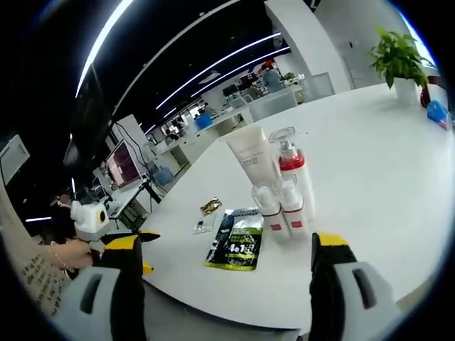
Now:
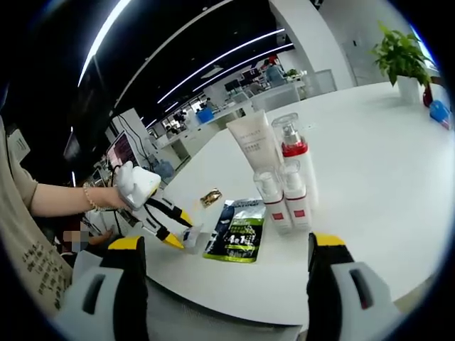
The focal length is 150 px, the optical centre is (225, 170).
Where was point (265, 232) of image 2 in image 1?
[264, 242]
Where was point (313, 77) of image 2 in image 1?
[310, 80]
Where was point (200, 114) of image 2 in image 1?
[198, 120]
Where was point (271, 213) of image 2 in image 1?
[269, 224]
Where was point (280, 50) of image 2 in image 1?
[277, 53]
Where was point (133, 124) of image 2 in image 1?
[132, 133]
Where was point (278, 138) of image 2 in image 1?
[275, 153]
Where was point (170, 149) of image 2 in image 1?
[169, 155]
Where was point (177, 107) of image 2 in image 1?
[175, 113]
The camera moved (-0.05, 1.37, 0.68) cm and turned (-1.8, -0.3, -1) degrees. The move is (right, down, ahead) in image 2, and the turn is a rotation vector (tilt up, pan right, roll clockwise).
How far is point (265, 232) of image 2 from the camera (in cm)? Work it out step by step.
Same point in image 1: (264, 242)
Lens distortion: too large to triangulate
Depth by eye ~ 24.1 cm
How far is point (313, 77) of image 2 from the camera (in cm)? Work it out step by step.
Same point in image 1: (310, 80)
Lens distortion: too large to triangulate
Depth by eye ~ 137.1 cm
